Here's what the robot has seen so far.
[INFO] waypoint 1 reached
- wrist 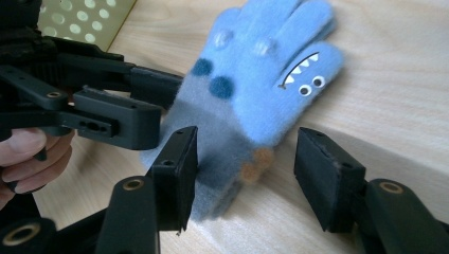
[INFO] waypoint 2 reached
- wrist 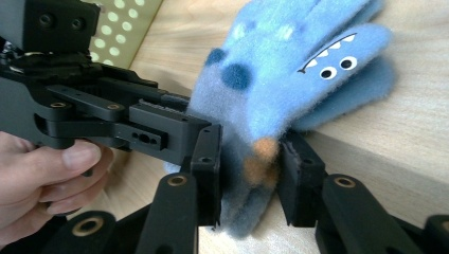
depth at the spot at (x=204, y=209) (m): 0.072
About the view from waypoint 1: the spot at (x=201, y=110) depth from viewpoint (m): 0.131
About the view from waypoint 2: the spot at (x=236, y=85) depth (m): 0.118
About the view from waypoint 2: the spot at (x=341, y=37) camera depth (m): 0.082
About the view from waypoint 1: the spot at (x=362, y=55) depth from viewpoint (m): 0.110
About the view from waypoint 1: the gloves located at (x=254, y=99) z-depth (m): 0.119
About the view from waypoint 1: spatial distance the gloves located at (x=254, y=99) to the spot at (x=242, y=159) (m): 0.031
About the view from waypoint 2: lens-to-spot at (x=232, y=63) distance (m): 0.121
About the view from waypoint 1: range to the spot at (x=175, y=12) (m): 0.212
